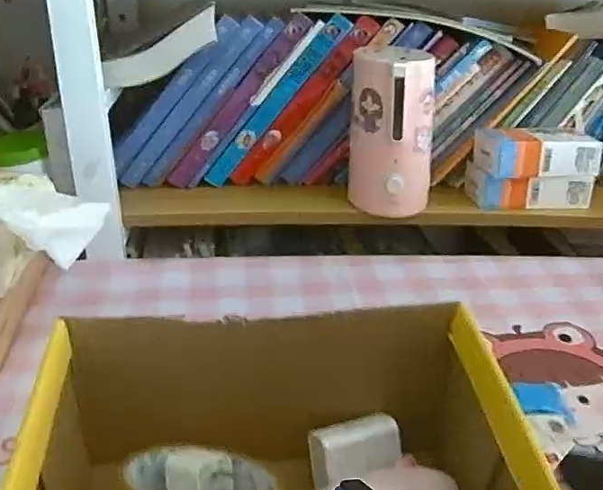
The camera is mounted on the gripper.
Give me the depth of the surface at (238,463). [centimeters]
Maybe 36.1 centimeters.
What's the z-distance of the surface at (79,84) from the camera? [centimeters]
It's roughly 59.9 centimeters from the lens.
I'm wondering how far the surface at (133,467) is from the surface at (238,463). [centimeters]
Estimated: 6.0 centimeters.
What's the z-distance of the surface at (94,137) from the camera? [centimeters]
The surface at (94,137) sits about 62.5 centimeters away.
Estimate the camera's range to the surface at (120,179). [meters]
0.733 meters, roughly.
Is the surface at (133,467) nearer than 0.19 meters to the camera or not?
No
